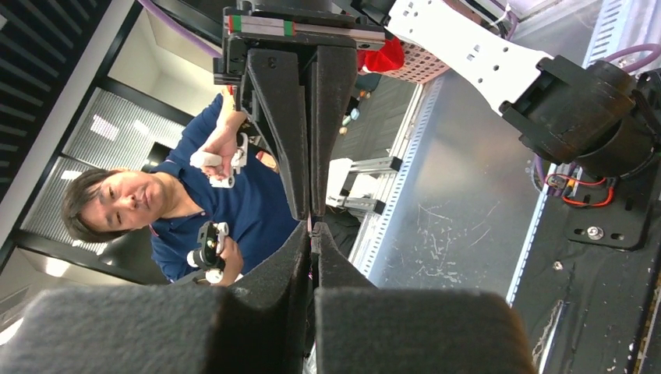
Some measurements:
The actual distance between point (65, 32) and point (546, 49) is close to 3804 millimetres.
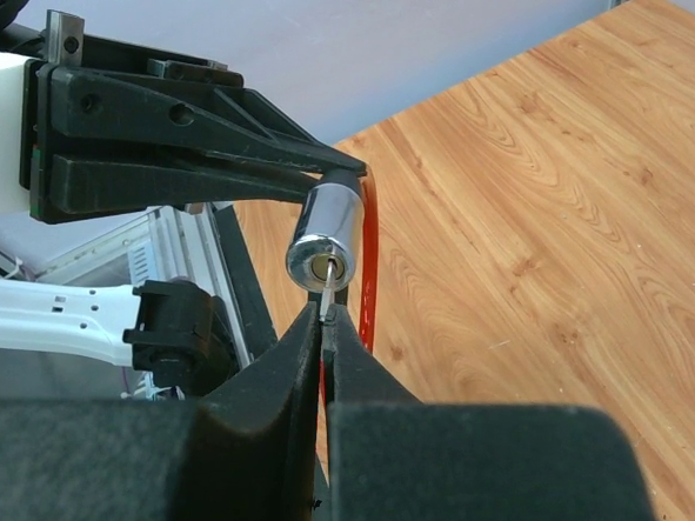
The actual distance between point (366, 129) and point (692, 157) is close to 413 millimetres.
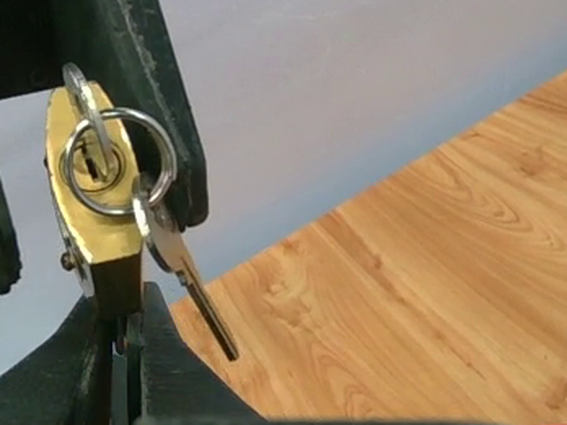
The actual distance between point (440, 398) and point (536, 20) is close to 469 millimetres.
